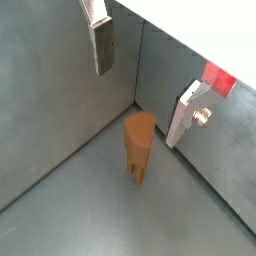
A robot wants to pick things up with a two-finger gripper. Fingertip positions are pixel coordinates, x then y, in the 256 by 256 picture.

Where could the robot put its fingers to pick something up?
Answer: [[117, 141], [159, 148]]

